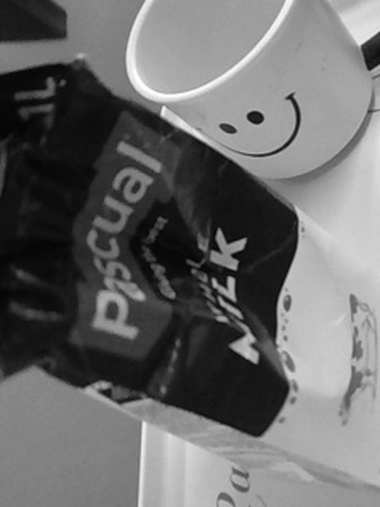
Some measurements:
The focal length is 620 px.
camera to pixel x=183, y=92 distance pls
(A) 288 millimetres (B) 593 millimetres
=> (A)
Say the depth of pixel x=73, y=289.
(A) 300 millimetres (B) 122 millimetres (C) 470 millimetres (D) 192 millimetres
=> (B)
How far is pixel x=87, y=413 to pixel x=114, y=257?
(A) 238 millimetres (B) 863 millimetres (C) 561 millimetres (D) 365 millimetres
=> (A)
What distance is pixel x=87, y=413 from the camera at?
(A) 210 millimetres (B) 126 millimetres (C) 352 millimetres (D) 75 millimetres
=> (C)
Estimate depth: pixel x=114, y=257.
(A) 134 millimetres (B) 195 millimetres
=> (A)
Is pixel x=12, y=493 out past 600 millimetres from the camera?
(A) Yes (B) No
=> (B)
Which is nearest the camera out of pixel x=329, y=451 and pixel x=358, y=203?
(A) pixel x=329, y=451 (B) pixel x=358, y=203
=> (A)
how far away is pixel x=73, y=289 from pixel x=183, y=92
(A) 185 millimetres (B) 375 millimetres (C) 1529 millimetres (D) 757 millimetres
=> (A)
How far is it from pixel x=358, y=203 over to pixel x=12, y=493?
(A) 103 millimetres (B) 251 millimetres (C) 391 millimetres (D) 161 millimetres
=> (B)
